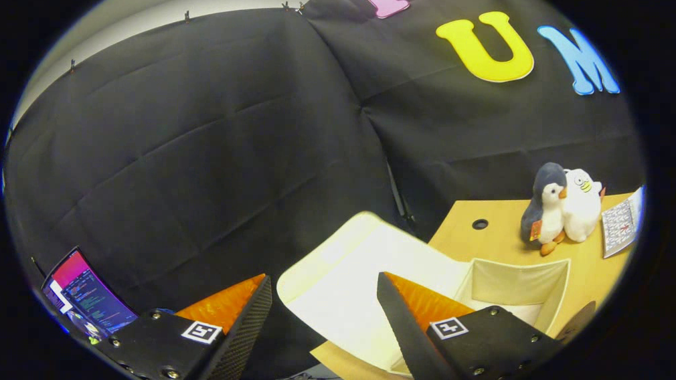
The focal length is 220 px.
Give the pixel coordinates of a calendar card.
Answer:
(620, 227)

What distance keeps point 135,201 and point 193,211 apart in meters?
0.214

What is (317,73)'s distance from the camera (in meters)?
0.825

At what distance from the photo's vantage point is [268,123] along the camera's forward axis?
0.726 meters

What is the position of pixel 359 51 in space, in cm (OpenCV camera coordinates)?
(11.2, -74.1, 83.2)

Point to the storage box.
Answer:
[518, 283]

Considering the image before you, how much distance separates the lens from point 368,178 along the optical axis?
3.175 feet

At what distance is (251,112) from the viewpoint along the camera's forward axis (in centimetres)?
68.8

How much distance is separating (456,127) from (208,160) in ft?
2.986

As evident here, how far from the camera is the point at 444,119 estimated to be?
767 millimetres

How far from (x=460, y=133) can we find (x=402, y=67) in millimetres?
388

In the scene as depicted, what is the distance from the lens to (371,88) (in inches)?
36.19

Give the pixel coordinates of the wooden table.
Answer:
(490, 237)

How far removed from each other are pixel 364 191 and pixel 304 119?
1.411 feet

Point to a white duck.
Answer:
[582,203]

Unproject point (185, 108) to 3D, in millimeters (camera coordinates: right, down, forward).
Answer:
(-497, -313, 551)

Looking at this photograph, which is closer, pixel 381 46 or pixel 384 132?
pixel 381 46

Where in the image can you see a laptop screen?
(86, 294)

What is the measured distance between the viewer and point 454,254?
0.569 meters

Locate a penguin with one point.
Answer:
[546, 207]

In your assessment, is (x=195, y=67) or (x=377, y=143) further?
(x=377, y=143)

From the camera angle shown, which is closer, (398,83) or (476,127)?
(476,127)

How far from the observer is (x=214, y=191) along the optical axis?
0.632 meters
